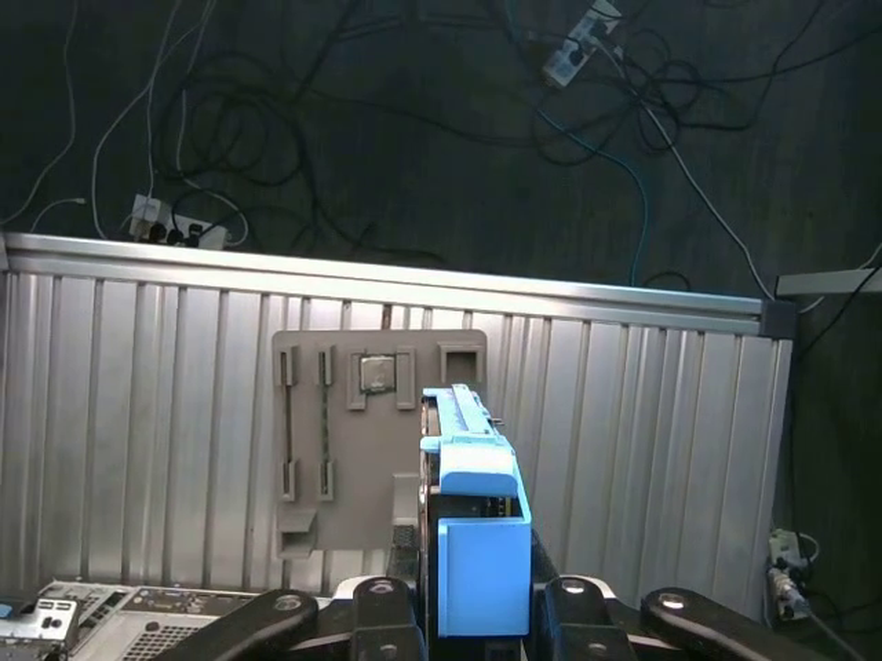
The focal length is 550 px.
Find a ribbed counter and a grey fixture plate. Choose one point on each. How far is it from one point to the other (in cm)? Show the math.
Ribbed counter: at (138, 413), depth ≈ 52.4 cm
Grey fixture plate: at (350, 441), depth ≈ 52.7 cm
Difference across the image ≈ 20.7 cm
Depth difference = 52.7 - 52.4 = 0.3 cm
Straight-line distance = sqrt(difference across the image^2 + depth difference^2) = sqrt(20.7^2 + 0.3^2) = 20.7 cm
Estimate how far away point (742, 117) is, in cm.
133.6
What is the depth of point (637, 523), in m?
0.550
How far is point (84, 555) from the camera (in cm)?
53.1
